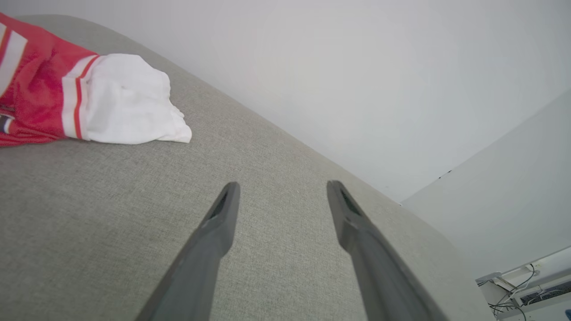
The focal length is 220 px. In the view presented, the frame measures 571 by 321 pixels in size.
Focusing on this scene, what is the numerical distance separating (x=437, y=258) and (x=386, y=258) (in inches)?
18.63

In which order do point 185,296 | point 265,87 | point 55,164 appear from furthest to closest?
point 265,87
point 55,164
point 185,296

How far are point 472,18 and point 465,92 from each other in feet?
0.589

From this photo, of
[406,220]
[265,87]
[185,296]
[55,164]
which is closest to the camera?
[185,296]

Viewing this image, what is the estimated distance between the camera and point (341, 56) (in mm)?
519

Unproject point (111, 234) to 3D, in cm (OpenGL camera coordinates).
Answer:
(-13.4, -6.1, -16.2)

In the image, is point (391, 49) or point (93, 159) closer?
point (93, 159)

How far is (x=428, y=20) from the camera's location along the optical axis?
1.540 feet

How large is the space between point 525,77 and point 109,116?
854 millimetres

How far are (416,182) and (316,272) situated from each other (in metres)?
0.666

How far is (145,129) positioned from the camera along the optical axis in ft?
0.746

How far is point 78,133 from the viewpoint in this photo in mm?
177

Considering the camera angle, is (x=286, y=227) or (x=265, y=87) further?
(x=265, y=87)

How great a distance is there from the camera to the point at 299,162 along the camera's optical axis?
14.67 inches

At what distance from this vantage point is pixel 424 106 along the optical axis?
59.1 centimetres

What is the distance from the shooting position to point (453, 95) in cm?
57.0

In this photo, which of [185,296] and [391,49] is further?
[391,49]

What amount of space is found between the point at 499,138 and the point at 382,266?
86.7 cm

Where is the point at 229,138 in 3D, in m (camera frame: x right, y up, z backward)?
(-0.082, 0.021, -0.314)

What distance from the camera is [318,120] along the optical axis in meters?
0.622

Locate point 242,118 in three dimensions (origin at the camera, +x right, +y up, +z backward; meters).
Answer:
(-0.077, 0.061, -0.379)

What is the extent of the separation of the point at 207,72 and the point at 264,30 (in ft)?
0.568

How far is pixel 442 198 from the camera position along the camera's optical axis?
0.765m
